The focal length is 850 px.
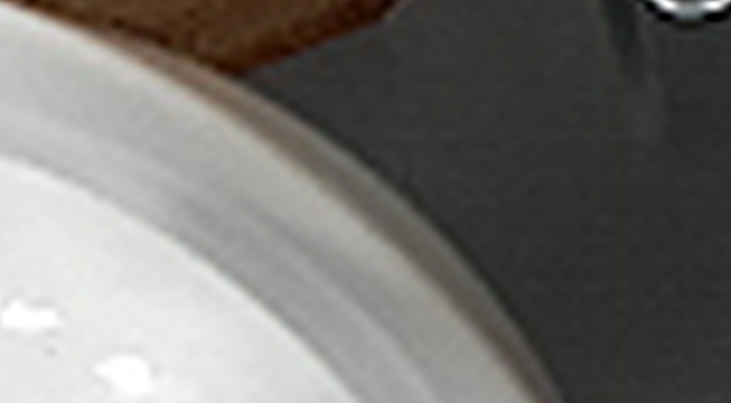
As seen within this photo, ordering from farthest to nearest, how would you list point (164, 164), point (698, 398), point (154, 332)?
point (698, 398) → point (154, 332) → point (164, 164)

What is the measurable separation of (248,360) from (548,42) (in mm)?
349

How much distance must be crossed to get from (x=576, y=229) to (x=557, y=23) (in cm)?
11.4

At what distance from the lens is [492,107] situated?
0.464 m

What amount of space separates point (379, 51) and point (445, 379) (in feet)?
1.493

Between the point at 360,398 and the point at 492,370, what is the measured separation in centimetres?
3.6

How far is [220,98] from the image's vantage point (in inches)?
4.43

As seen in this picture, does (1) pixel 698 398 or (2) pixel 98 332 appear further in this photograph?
(1) pixel 698 398

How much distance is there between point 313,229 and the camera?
112 mm

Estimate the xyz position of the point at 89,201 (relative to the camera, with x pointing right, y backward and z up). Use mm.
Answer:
(-46, -142, 0)

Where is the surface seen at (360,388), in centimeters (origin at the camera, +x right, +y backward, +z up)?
(-0.1, -13.6, -3.0)

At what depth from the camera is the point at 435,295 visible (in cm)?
11.0

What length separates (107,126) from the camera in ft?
0.391

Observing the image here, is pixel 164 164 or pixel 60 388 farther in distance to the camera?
pixel 60 388

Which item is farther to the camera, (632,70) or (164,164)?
(632,70)

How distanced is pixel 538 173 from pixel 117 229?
328 millimetres

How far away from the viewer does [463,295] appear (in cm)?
11.2

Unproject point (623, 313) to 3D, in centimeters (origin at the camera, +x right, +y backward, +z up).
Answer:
(12.5, -40.9, -5.5)

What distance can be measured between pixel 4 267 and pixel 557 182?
329mm

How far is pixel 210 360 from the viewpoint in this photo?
15.3 centimetres

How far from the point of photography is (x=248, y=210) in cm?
11.7

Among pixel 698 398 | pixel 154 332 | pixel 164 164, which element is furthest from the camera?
pixel 698 398

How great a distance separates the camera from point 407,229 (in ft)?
0.386
